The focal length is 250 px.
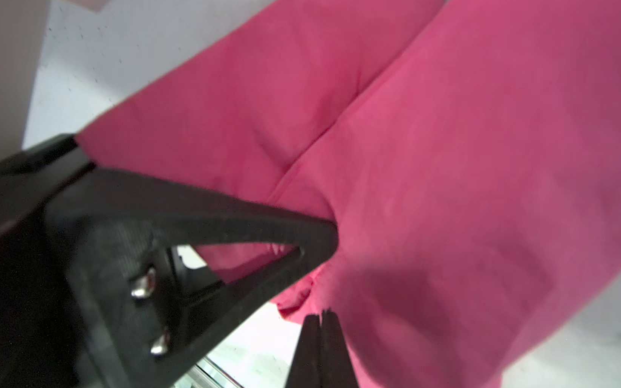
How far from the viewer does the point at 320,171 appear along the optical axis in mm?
92

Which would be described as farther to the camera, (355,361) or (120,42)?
(120,42)

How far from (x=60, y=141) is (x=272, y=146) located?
0.066m

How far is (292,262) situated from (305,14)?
0.251ft

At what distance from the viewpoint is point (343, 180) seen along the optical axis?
89 millimetres

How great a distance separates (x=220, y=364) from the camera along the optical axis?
0.764 ft

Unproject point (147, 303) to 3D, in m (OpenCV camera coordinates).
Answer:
(-0.044, 0.028, 0.072)

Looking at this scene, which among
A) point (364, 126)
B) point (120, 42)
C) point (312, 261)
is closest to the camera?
point (364, 126)

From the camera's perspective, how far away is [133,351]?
0.242ft

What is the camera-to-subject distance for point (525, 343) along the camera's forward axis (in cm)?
7.9

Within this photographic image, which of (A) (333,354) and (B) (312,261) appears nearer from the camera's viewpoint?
(A) (333,354)

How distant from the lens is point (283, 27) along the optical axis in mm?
77

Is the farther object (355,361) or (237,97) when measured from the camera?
(355,361)

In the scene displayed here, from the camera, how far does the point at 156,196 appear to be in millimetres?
70

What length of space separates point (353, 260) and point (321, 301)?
31 mm

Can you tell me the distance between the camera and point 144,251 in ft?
0.215

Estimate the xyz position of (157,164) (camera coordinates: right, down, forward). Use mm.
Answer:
(-45, -8, 77)

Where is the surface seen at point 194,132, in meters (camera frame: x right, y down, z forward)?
(-0.036, -0.018, 0.079)

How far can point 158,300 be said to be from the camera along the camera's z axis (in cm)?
7.7

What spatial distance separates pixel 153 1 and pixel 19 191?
9.3 cm

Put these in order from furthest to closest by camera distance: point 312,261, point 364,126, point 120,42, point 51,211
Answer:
point 120,42
point 312,261
point 364,126
point 51,211

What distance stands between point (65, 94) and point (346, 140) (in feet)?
0.730

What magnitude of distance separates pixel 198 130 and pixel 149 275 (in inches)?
1.62
